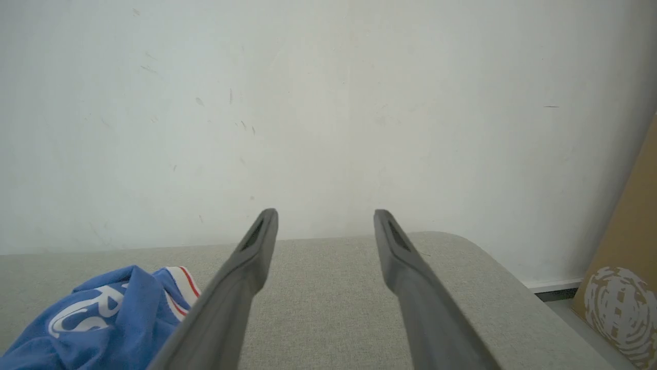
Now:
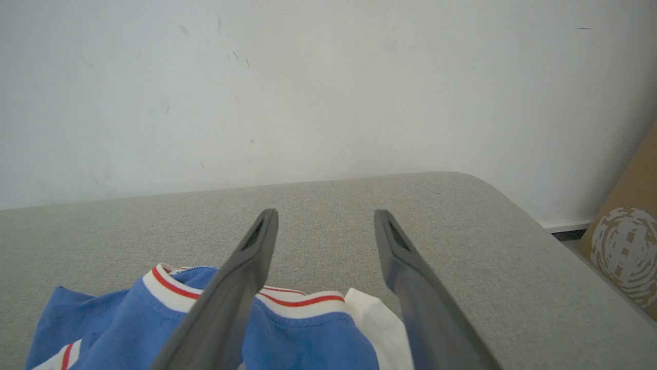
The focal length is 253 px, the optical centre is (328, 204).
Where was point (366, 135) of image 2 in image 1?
[359, 196]
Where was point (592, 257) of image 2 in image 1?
[587, 317]
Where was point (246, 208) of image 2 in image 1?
hidden
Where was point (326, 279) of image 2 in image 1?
[318, 346]
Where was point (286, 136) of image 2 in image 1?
[284, 195]
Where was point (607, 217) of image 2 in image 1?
[596, 276]
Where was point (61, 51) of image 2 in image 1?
[82, 112]
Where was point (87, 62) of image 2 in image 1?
[105, 123]
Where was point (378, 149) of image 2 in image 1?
[370, 208]
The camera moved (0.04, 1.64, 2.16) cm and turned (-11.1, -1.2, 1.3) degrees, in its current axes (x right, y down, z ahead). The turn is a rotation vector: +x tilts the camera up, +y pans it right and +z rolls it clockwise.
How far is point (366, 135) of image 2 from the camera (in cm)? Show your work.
Same point in image 1: (359, 196)
Lens distortion: small
With the camera's turn undone = (359, 196) rotated by (11.1, 1.2, -1.3) degrees = (365, 145)
Disparity in y = 145 − 135 = 10 px
Pixels from centre = 145 − 204 = -59 px
Depth = (focal length × move down − pixels from centre × move ahead) / disparity = (253 × 1.64 − (-59) × 2.16) / 10 = (414.92 − (-127.44)) / 10 = 542.36 / 10 = 54.2 cm
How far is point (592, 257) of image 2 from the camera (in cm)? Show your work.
Same point in image 1: (587, 317)
Lens distortion: too large to triangulate
Estimated depth ≈ 67.8 cm
